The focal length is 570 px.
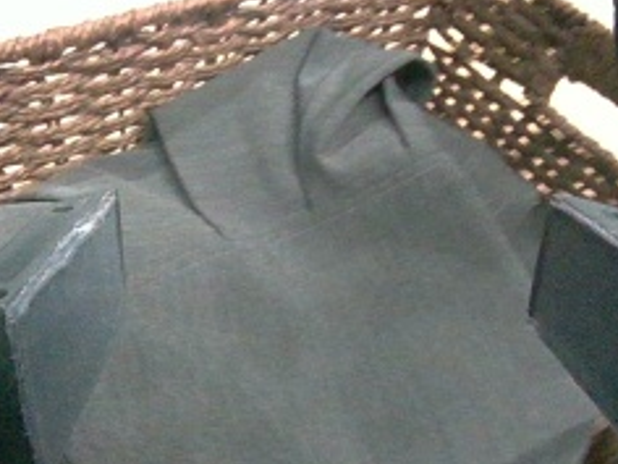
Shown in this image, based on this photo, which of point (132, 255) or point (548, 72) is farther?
point (548, 72)

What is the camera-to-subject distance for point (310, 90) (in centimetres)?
25.7

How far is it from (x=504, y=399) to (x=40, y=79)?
0.693 feet

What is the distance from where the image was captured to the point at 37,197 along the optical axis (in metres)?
0.217

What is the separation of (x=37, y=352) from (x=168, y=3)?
0.187m

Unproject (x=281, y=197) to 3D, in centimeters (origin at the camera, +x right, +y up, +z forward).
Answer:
(-1.2, 1.5, 24.6)

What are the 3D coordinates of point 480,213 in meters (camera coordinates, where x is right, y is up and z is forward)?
(0.070, 0.008, 0.237)

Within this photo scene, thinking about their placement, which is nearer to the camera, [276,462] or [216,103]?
[276,462]

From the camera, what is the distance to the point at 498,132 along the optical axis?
0.324 metres

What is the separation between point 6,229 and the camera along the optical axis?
18.4 centimetres

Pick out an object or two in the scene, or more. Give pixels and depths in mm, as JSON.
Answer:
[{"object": "cloth", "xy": [312, 289], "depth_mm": 234}]

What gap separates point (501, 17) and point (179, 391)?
239 millimetres

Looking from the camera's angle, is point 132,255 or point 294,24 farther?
point 294,24

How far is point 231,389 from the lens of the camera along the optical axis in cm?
19.5

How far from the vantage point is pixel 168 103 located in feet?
0.809

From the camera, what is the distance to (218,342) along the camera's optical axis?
202 mm

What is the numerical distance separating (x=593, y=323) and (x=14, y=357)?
0.080 metres

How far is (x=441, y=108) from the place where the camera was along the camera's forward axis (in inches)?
13.68
